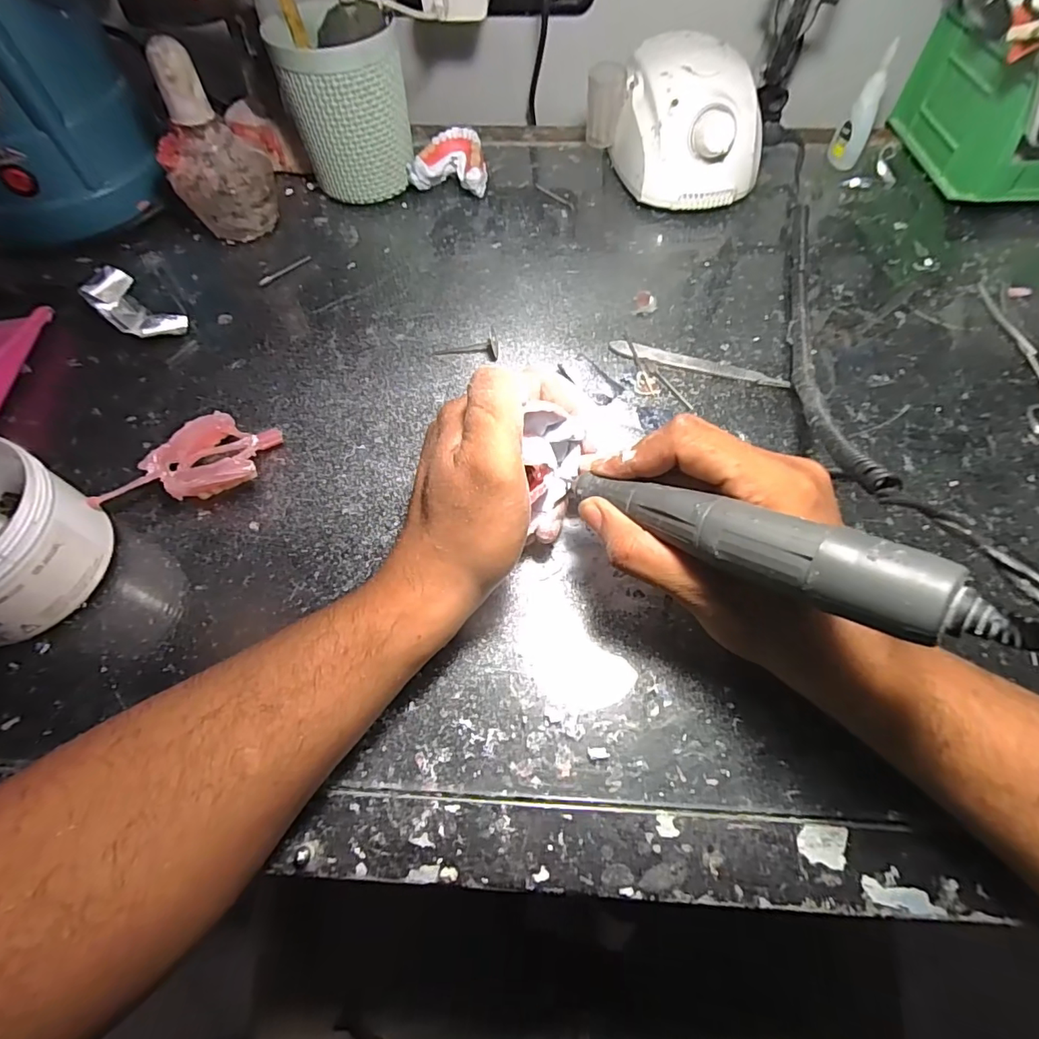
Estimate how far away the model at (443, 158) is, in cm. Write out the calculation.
Opposite edges: (408, 168), (487, 167)
Real size ≈ 7.0 cm
Size in the image = √((487 - 408)² + (168 - 167)²) = 79 px
Focal length ≈ 510 px
Depth = focal length · real size / size in the image = 510 · 7.0 / 79 = 45.2 cm
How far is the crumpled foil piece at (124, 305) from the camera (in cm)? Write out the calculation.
Opposite edges: (95, 271), (184, 335)
Real size ≈ 7.8 cm
Size in the image = √((184 - 95)² + (335 - 271)²) = 110 px
Depth = focal length · real size / size in the image = 510 · 7.8 / 110 = 36.2 cm
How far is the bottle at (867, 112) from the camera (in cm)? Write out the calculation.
Opposite edges: (899, 37), (833, 168)
Real size ≈ 12.5 cm
Size in the image = √((899 - 833)² + (168 - 37)²) = 147 px
Depth = focal length · real size / size in the image = 510 · 12.5 / 147 = 43.4 cm
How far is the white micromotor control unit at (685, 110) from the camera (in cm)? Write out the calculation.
Opposite edges: (685, 30), (685, 211)
Real size ≈ 15.2 cm
Size in the image = 211 - 30 = 181 px
Depth = focal length · real size / size in the image = 510 · 15.2 / 181 = 42.8 cm
